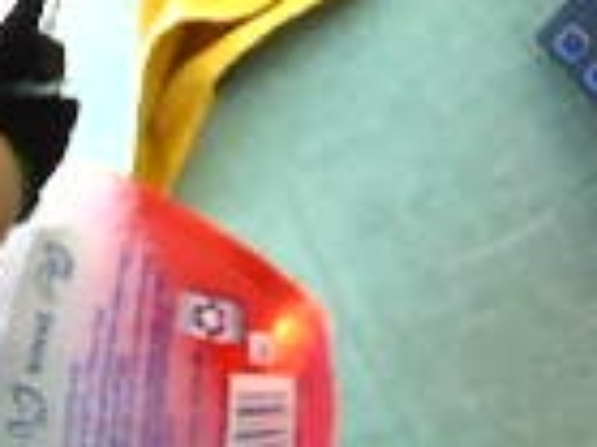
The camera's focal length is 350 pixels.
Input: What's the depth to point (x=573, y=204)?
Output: 11.6 cm
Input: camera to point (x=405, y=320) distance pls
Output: 15.8 cm
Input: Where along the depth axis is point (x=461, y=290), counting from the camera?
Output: 14.4 cm
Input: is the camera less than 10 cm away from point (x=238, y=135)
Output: nope
